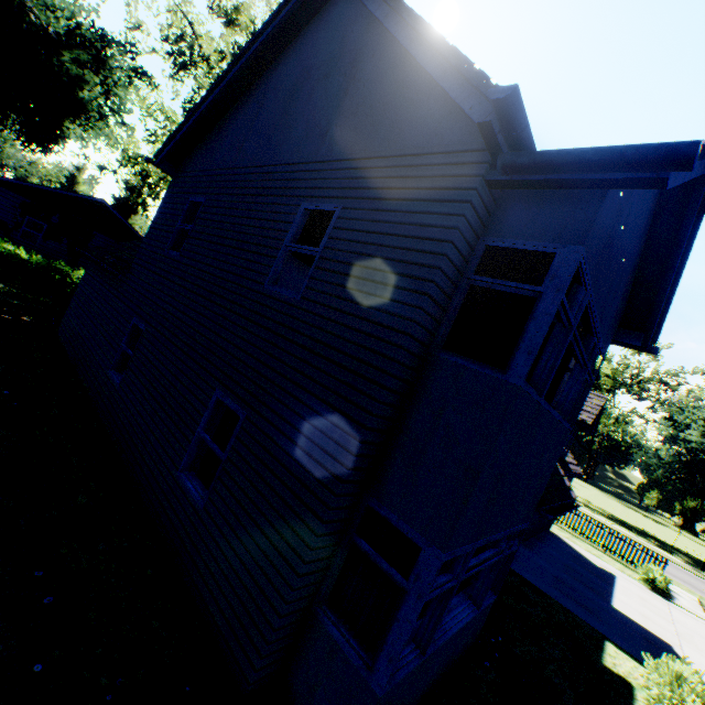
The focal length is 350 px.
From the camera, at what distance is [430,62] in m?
4.33

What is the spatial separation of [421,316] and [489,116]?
212cm

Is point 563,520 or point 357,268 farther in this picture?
point 563,520

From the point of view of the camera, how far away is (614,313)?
609cm

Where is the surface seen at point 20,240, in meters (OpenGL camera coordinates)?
(-21.02, 7.08, -22.31)

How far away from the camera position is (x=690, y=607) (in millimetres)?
15922

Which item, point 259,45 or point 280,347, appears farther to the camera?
point 259,45

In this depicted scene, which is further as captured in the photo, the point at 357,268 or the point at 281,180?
the point at 281,180

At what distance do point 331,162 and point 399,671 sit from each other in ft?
23.3

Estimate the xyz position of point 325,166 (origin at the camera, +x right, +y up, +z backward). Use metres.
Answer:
(-0.46, 3.14, -5.97)

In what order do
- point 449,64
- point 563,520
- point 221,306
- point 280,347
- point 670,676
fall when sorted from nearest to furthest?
1. point 449,64
2. point 280,347
3. point 221,306
4. point 670,676
5. point 563,520

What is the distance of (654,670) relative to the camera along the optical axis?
323 inches

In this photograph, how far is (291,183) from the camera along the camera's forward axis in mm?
6480

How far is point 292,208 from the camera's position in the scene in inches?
245

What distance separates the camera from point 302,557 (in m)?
4.02

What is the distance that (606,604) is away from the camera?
1191cm

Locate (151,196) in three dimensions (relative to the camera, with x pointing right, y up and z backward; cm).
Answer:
(-2563, 1987, -4494)

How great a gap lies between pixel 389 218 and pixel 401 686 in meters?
5.70

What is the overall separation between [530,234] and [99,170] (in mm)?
64987

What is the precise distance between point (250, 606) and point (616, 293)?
694cm

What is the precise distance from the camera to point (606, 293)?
5.16 meters

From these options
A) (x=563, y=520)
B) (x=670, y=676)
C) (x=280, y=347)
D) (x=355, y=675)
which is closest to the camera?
(x=355, y=675)

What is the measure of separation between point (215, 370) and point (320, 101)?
5.42 m
